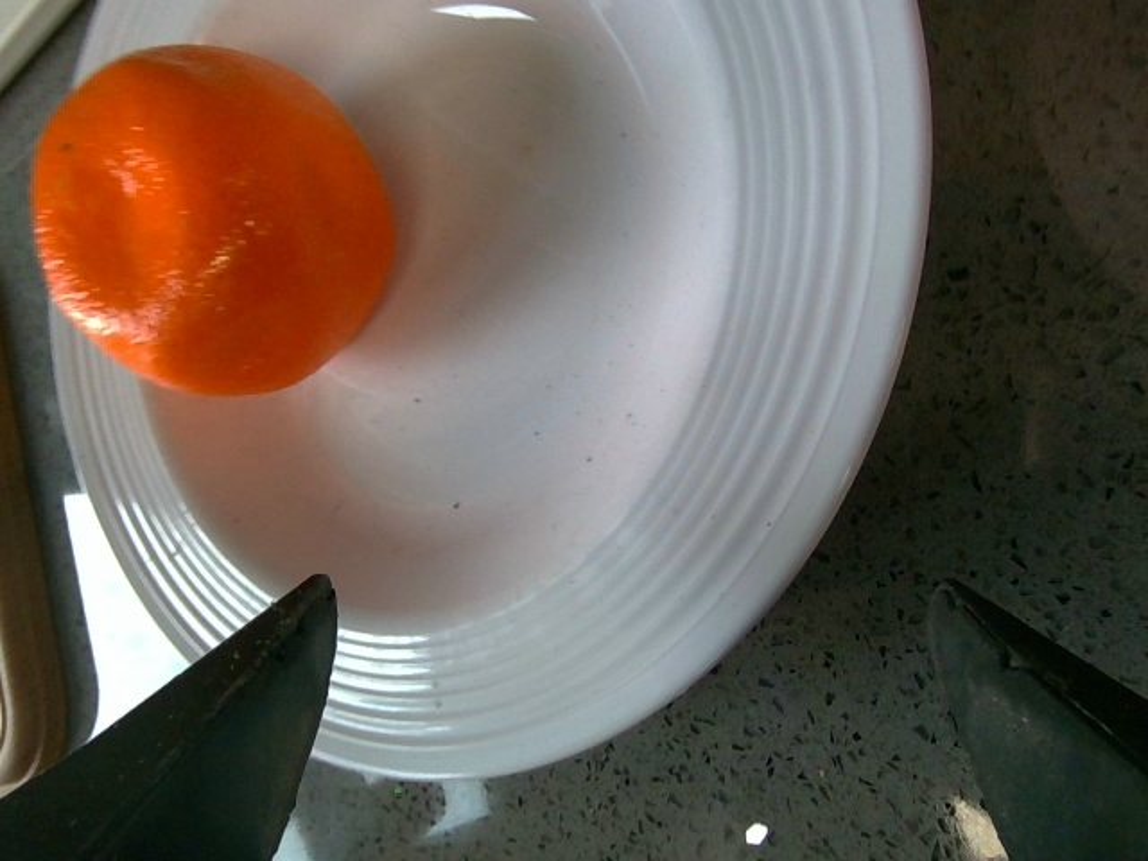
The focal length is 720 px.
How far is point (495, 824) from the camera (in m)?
0.178
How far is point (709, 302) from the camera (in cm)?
12.4
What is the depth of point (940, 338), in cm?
12.6
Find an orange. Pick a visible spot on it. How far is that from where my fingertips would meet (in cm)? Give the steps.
Where the fingertips would meet: at (630, 599), depth ~ 10.0 cm
Orange: at (212, 223), depth ~ 13.1 cm
Ahead = object depth - fingertip depth = 13.1 - 10.0 = 3.1 cm
Right of the fingertips ~ -7.5 cm
Down from the fingertips ~ -6.2 cm
Straight-line distance = sqrt(ahead**2 + right**2 + down**2) = sqrt(3.1**2 + (-7.5)**2 + (-6.2)**2) = 10.2 cm
